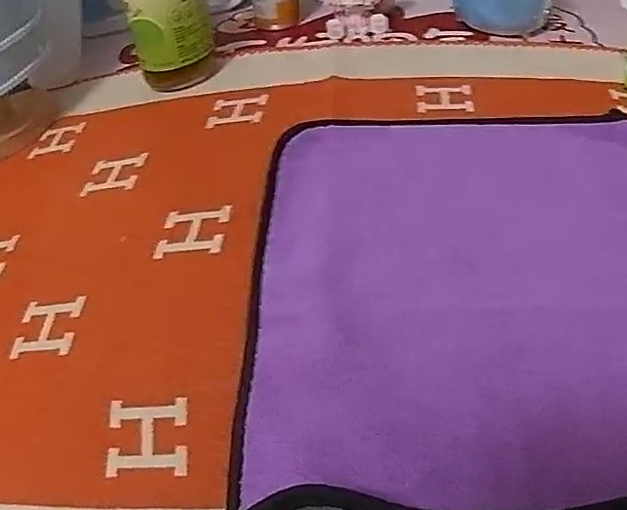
Is point (301, 69) farther from the camera than the orange tablecloth @ (21, 307)?

yes

For this image, determine the depth of point (545, 260). Report lengths in mm.

339

Depth to the purple towel @ (491, 307), please. Report lengths in mm.

320

Order point (86, 269) and point (125, 183) by distance to the camera: which is closest?

point (86, 269)

